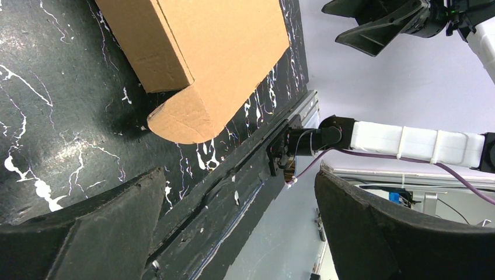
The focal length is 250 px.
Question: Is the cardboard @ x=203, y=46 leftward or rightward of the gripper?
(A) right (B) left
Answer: (B)

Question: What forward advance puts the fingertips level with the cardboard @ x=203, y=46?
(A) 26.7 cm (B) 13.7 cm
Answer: (B)

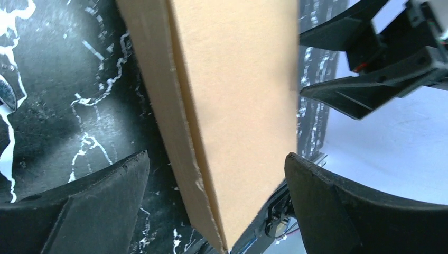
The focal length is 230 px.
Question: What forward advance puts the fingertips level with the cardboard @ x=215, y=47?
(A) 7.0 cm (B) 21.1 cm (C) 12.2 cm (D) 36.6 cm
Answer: (A)

